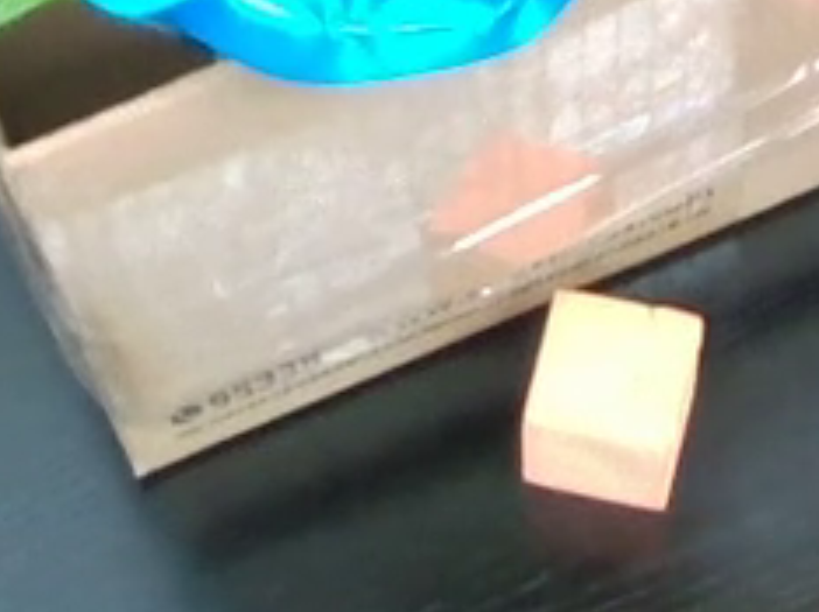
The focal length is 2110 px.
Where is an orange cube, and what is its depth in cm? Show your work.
Pixel: (617, 361)
Edges: (589, 499), (633, 300)
Apparent size = sqrt((633 - 589)^2 + (499 - 300)^2) = 204 px
Physical size: about 5.0 cm
Distance = focal length * physical size / apparent size = 2110 * 5.0 / 204 = 51.7 cm
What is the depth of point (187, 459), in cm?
54.3
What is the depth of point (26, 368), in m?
0.560
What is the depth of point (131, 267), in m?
0.438
